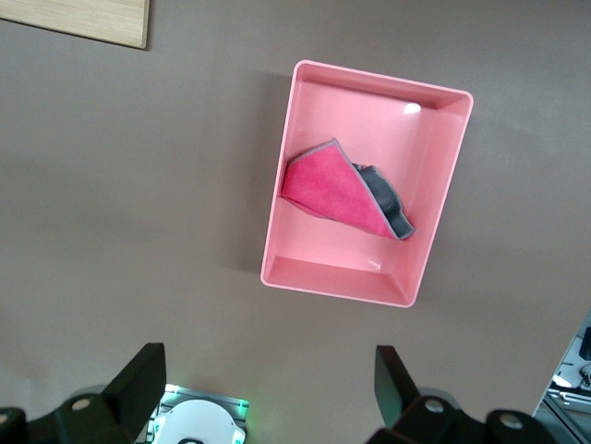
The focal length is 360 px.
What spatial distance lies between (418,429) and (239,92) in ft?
1.80

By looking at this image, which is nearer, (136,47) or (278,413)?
(136,47)

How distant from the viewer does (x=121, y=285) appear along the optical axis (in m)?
0.65

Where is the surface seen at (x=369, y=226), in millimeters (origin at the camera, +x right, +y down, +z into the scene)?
(118, 4, 589)

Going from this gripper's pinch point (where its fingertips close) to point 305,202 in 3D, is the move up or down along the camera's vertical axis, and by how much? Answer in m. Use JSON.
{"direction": "up", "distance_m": 0.094}

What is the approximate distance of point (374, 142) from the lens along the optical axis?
58.5 centimetres

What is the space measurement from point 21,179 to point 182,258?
11.64 inches

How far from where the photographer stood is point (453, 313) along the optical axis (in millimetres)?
667

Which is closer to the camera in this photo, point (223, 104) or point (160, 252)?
point (223, 104)

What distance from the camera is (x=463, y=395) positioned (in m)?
0.72

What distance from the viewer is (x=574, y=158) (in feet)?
1.93

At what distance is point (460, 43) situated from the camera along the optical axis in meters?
0.54

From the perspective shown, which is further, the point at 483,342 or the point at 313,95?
the point at 483,342

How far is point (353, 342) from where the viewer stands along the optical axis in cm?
68.5

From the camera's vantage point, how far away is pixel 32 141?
579 mm

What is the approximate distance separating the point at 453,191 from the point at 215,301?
465mm

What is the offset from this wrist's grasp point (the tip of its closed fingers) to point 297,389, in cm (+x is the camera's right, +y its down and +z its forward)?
(1.1, 27.4, 55.1)

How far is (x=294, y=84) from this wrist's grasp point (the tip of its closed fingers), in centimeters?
38.5

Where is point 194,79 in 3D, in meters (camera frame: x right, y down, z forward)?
(-0.161, -0.225, 0.555)

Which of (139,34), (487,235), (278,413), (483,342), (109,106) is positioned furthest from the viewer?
(278,413)

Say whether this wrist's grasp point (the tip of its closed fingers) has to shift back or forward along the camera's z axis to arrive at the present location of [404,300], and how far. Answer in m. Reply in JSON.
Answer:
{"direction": "forward", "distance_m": 0.401}

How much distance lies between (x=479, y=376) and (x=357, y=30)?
0.68 metres

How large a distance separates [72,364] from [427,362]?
69.8cm

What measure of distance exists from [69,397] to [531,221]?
0.95m

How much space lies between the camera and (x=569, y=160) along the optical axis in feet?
1.93

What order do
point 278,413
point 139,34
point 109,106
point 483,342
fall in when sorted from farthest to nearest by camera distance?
point 278,413
point 483,342
point 109,106
point 139,34

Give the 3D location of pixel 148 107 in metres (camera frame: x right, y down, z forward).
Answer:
(-0.238, -0.184, 0.566)
